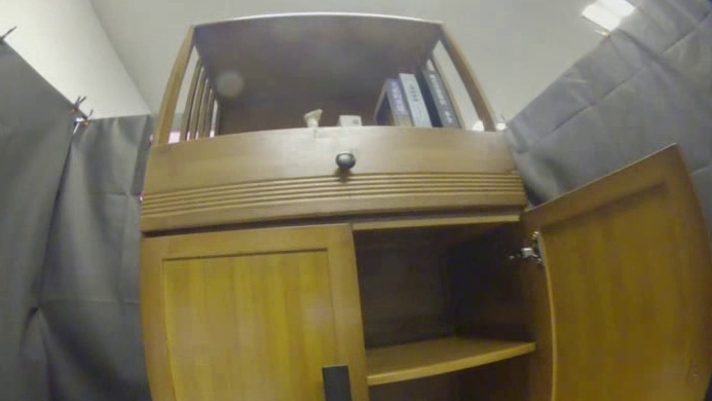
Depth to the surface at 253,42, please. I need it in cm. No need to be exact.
about 76 cm

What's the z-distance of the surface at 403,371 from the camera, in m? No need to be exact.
about 0.38 m

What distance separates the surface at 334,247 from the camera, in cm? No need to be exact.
about 42 cm

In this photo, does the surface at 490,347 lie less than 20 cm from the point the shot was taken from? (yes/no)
no

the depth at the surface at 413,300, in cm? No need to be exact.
about 75 cm

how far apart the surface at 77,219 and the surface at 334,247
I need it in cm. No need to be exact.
about 101 cm

